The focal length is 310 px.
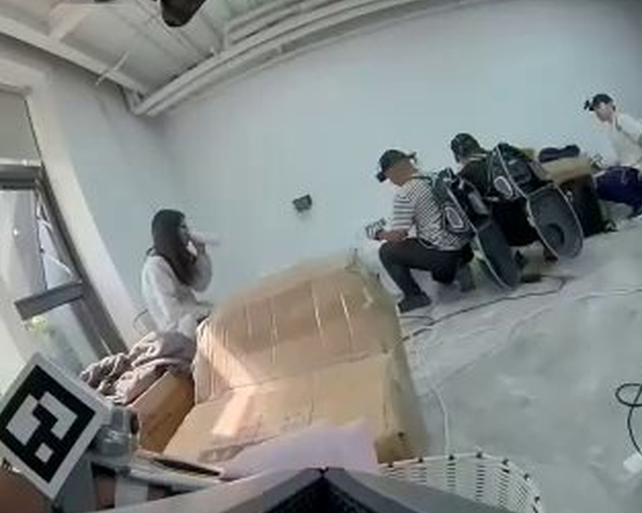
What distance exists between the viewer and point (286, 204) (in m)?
3.027

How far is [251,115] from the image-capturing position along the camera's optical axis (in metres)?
2.948

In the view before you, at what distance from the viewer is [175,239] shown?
1582 millimetres

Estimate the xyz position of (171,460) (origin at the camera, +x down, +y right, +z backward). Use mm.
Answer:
(151, -118, -192)

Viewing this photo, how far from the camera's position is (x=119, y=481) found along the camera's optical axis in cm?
13.5

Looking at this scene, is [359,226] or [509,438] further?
[359,226]

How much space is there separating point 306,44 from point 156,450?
328.0 centimetres

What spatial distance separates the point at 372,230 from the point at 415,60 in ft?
6.217

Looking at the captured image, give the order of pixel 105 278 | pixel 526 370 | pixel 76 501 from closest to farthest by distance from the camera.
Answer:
1. pixel 76 501
2. pixel 526 370
3. pixel 105 278

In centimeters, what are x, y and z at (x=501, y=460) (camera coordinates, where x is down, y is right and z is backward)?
(26.3, 24.4, -31.8)

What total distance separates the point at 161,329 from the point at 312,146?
2132 mm

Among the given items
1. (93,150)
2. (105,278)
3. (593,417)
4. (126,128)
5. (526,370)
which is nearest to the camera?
(593,417)

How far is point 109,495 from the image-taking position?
12.8cm

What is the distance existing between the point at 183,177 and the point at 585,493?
3.547 meters

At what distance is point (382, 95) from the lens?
2.834 meters

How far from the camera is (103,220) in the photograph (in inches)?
70.63

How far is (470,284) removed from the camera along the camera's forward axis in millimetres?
1900

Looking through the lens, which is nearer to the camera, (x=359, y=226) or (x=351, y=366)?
(x=351, y=366)

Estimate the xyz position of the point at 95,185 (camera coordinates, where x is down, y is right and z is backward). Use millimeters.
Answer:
(-521, -1479, -1837)

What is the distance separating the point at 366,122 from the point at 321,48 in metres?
0.853

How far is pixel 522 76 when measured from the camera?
2641mm

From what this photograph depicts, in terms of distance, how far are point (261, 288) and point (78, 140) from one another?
1.906 metres

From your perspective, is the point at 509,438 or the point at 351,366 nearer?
the point at 351,366
